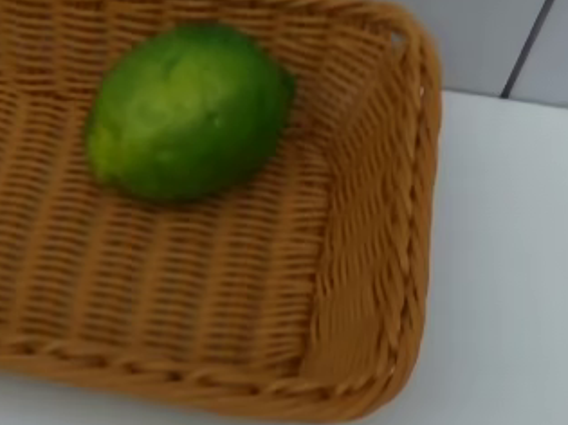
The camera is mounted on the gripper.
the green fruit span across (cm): 8.0
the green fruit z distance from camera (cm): 43.8
